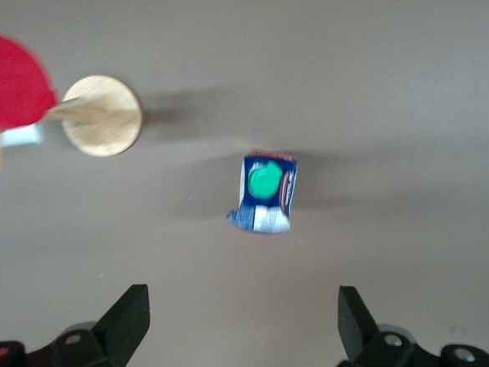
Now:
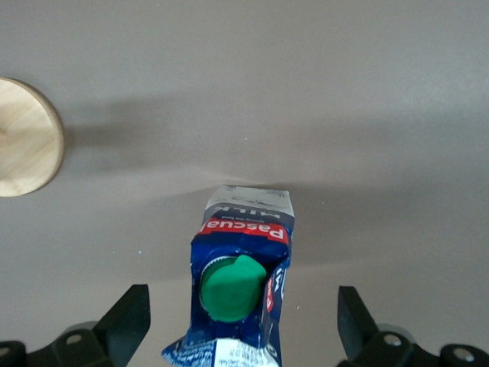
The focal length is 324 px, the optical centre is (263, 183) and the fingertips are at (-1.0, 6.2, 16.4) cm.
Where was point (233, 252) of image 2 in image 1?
[266, 161]
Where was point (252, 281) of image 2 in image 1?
[275, 176]
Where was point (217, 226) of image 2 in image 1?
[255, 154]
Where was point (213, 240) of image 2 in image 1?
[255, 158]
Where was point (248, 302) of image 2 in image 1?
[272, 188]
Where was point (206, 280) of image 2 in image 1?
[252, 175]
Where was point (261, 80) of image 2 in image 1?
[278, 79]
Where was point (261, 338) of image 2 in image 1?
[279, 206]
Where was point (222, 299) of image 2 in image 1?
[259, 184]
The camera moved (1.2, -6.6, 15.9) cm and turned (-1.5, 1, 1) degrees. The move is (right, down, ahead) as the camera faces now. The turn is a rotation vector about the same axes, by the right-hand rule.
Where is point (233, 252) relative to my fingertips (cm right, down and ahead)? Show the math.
In image 1: (266, 161)
Lens distortion: small
With the camera's turn undone = (266, 161) rotated by (1.5, -1, -1) degrees = (260, 152)
Disparity in y = 152 - 252 = -100 px
Pixels from centre = 152 - 183 = -31 px
Depth = (focal length * move down - pixels from centre * move ahead) / disparity = (324 * (-6.6) - (-31) * 15.9) / (-100) = (-2138.4 - (-492.9)) / (-100) = -1645.5 / (-100) = 16.5 cm
Right of the camera = (x - centre x) * depth / focal length = (233 - 263) * 16.5 / 324 = -1.5 cm
Down from the camera = (y - centre y) * depth / focal length = (252 - 183) * 16.5 / 324 = 3.5 cm
From the fingertips = (right, down, depth) - fingertips = (-1.5, 3.5, 16.5) - (-1.0, 6.2, 16.4) = (-0.5, -2.7, 0.1) cm
Is that point where the fingertips would close? no
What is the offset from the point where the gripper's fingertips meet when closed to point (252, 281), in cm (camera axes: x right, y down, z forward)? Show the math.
In image 1: (275, 176)
Lens distortion: small
With the camera's turn undone = (275, 176) rotated by (1.5, -1, -1) degrees = (269, 167)
Disparity in y = 167 - 281 = -114 px
Pixels from centre = 167 - 183 = -16 px
Depth = (focal length * move down - pixels from centre * move ahead) / disparity = (324 * (-6.6) - (-16) * 15.9) / (-114) = (-2138.4 - (-254.4)) / (-114) = -1884 / (-114) = 16.5 cm
Right of the camera = (x - centre x) * depth / focal length = (252 - 263) * 16.5 / 324 = -0.6 cm
Down from the camera = (y - centre y) * depth / focal length = (281 - 183) * 16.5 / 324 = 5.0 cm
From the fingertips = (right, down, depth) - fingertips = (-0.6, 5.0, 16.5) - (-1.0, 6.2, 16.4) = (0.4, -1.2, 0.1) cm
Is that point where the fingertips would close? maybe
